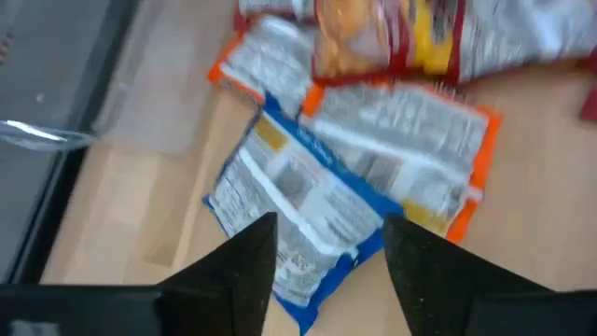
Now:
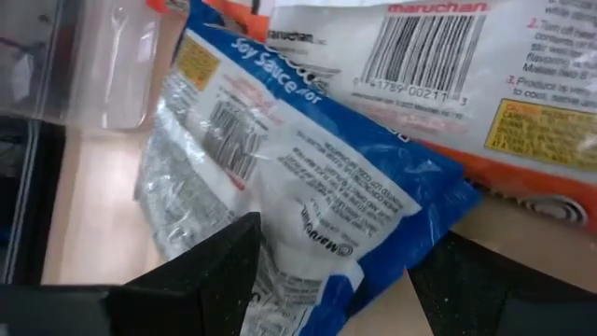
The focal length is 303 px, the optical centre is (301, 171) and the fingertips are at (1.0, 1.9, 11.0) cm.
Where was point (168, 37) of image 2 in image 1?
[214, 99]
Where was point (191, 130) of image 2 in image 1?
[268, 174]
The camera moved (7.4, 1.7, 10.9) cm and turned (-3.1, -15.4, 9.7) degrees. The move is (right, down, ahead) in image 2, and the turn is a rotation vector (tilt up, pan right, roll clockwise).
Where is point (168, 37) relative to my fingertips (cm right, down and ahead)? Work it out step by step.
Match in image 1: (214, 99)
Lens distortion: small
Corrected for the turn = (214, 99) rotated by (3.1, 15.4, -9.7) degrees = (285, 94)
Parallax in x = 285 - 168 = 117 px
Pixels from centre = 285 - 301 = -16 px
Depth = (focal length * move right - pixels from centre * move ahead) / parallax = (303 * 7.4 - (-16) * 10.9) / 117 = (2242.2 - (-174.4)) / 117 = 2416.6 / 117 = 20.7 cm
Right of the camera = (x - centre x) * depth / focal length = (168 - 301) * 20.7 / 303 = -9.1 cm
Down from the camera = (y - centre y) * depth / focal length = (37 - 171) * 20.7 / 303 = -9.2 cm
From the fingertips = (right, down, depth) - fingertips = (-9.1, -9.2, 20.7) - (1.0, 1.9, 11.0) = (-10.1, -11.1, 9.7) cm
Between the fingers? no
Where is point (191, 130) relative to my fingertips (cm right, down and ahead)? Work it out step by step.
Match in image 1: (268, 174)
Lens distortion: small
Corrected for the turn = (268, 174) rotated by (3.1, 15.4, -9.7) degrees = (349, 156)
Parallax in x = 349 - 191 = 158 px
Pixels from centre = 349 - 301 = 48 px
Depth = (focal length * move right - pixels from centre * move ahead) / parallax = (303 * 7.4 - 48 * 10.9) / 158 = (2242.2 - 523.2) / 158 = 1719 / 158 = 10.9 cm
Right of the camera = (x - centre x) * depth / focal length = (191 - 301) * 10.9 / 303 = -4.0 cm
Down from the camera = (y - centre y) * depth / focal length = (130 - 171) * 10.9 / 303 = -1.5 cm
From the fingertips = (right, down, depth) - fingertips = (-4.0, -1.5, 10.9) - (1.0, 1.9, 11.0) = (-5.0, -3.4, -0.1) cm
Between the fingers? no
